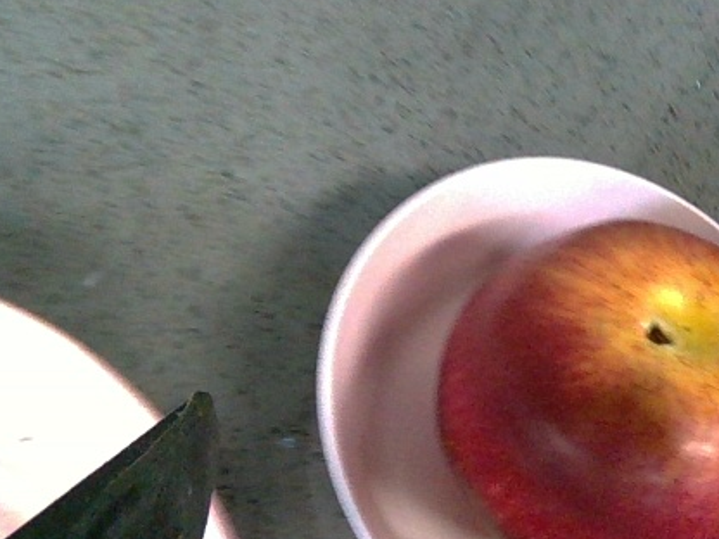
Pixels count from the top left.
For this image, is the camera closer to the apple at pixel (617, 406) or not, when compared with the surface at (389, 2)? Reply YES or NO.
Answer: YES.
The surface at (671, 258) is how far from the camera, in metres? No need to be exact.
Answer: Around 0.13 metres.
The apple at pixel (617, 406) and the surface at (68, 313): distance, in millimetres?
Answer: Around 139 millimetres.
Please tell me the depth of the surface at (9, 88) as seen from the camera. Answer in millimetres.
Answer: Around 219 millimetres.
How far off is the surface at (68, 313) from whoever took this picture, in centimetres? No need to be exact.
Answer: Around 19 centimetres.
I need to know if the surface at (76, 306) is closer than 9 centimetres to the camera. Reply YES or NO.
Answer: NO.
